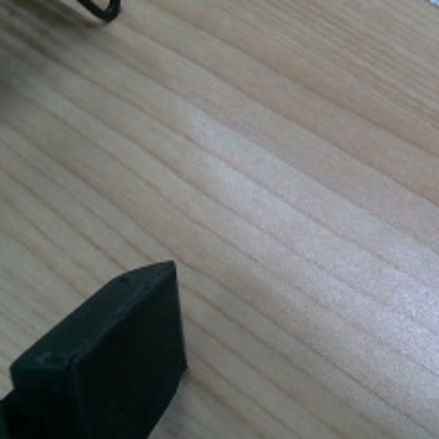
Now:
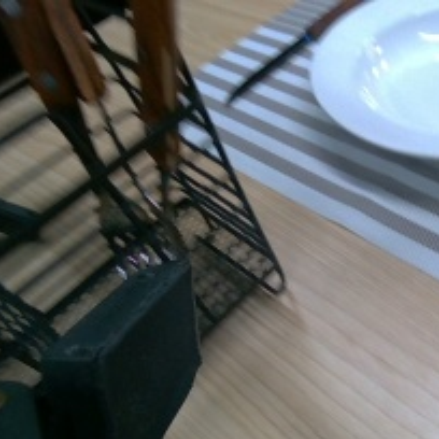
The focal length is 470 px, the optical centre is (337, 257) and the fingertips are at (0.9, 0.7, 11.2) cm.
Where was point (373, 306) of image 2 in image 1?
[287, 36]
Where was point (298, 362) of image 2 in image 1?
[144, 135]
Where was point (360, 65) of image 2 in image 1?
out of view
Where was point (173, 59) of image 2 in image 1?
out of view
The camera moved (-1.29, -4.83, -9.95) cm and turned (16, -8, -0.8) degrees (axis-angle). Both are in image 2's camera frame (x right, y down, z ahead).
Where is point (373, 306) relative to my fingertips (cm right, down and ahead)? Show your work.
Match in image 1: (287, 36)
Lens distortion: small
Corrected for the turn = (287, 36) rotated by (-16, 8, 0.8) degrees = (357, 182)
Disparity in y = 182 - 306 = -124 px
Pixels from centre = 182 - 257 = -75 px
Depth = (focal length · move down - pixels from centre · move ahead) / disparity = (470 · (-4.83) - (-75) · (-9.95)) / (-124) = (-2270.1 - 746.25) / (-124) = -3016.35 / (-124) = 24.3 cm
Right of the camera = (x - centre x) · depth / focal length = (373 - 337) · 24.3 / 470 = 1.9 cm
Down from the camera = (y - centre y) · depth / focal length = (306 - 257) · 24.3 / 470 = 2.5 cm
Offset = (right, down, depth) - fingertips = (1.9, 2.5, 24.3) - (0.9, 0.7, 11.2) = (1.0, 1.8, 13.1) cm
Between the fingers? no
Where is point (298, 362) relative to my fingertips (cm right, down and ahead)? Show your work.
Match in image 1: (144, 135)
Lens distortion: small
Corrected for the turn = (144, 135) rotated by (-16, 8, 0.8) degrees = (223, 269)
Disparity in y = 269 - 362 = -93 px
Pixels from centre = 269 - 257 = 12 px
Depth = (focal length · move down - pixels from centre · move ahead) / disparity = (470 · (-4.83) - 12 · (-9.95)) / (-93) = (-2270.1 - (-119.4)) / (-93) = -2150.7 / (-93) = 23.1 cm
Right of the camera = (x - centre x) · depth / focal length = (298 - 337) · 23.1 / 470 = -1.9 cm
Down from the camera = (y - centre y) · depth / focal length = (362 - 257) · 23.1 / 470 = 5.2 cm
Offset = (right, down, depth) - fingertips = (-1.9, 5.2, 23.1) - (0.9, 0.7, 11.2) = (-2.8, 4.5, 11.9) cm
Between the fingers? no
